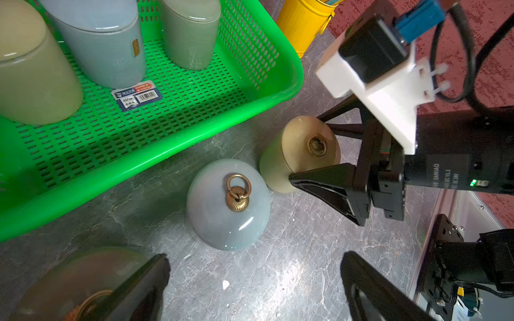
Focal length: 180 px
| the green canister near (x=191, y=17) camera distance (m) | 0.229 |
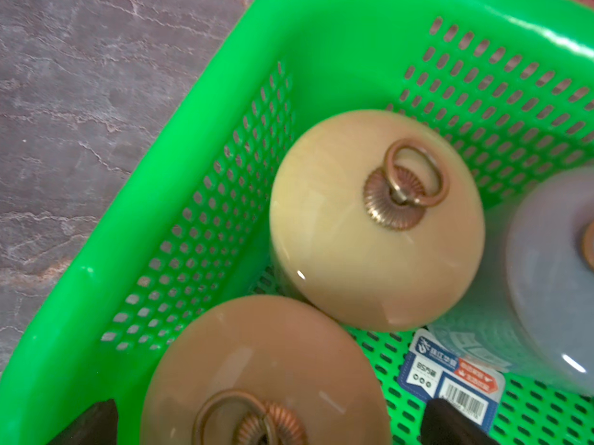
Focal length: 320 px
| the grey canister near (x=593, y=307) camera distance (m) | 0.105 |
